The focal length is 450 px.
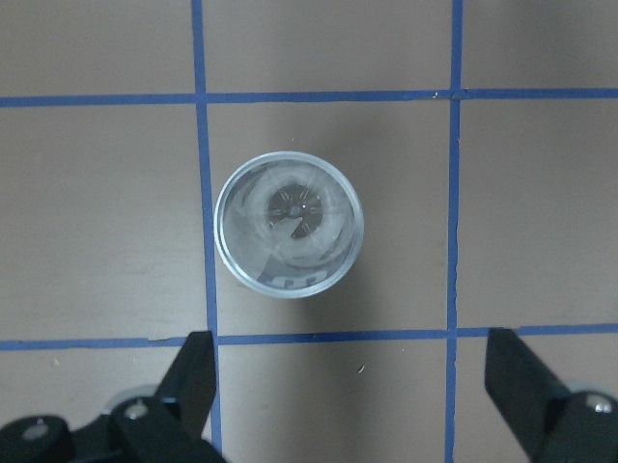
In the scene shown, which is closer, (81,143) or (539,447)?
(539,447)

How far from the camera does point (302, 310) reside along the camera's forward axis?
0.449 metres

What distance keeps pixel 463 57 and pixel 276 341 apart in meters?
0.332

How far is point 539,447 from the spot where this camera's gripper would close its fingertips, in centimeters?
7.7

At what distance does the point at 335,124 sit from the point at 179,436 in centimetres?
37.9

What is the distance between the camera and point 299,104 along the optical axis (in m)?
0.432

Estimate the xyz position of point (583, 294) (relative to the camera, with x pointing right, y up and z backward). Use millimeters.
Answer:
(272, -66, -459)

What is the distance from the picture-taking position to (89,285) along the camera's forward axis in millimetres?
440

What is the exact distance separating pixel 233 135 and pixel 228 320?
0.182 metres

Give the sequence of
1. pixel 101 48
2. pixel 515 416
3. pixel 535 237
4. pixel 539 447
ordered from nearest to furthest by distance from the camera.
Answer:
pixel 539 447 → pixel 515 416 → pixel 101 48 → pixel 535 237

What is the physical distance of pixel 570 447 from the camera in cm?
7.9

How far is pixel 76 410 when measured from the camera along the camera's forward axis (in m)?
0.452

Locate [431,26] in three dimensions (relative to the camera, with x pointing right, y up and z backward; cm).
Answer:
(10.9, 19.4, -42.9)

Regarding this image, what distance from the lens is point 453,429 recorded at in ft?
1.533

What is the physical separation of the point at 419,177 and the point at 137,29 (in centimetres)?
30.1

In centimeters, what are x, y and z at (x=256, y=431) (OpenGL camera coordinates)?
(-6.2, -20.6, -46.0)

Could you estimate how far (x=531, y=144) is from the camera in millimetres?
443

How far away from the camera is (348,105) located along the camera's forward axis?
433 mm

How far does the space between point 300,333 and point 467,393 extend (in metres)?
0.184

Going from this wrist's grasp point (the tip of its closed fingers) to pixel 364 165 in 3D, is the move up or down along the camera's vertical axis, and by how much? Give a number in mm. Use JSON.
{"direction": "up", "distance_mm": 101}

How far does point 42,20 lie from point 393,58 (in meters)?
0.330

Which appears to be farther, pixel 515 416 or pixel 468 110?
pixel 468 110

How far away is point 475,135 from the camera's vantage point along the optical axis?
0.440 meters

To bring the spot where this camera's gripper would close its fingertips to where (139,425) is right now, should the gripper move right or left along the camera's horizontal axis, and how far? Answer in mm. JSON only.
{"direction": "left", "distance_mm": 48}

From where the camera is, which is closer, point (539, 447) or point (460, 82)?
point (539, 447)

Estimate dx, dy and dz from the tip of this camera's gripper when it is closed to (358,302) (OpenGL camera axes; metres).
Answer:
(0.030, -0.034, -0.292)

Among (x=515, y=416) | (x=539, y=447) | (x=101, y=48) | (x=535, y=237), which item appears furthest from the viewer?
(x=535, y=237)
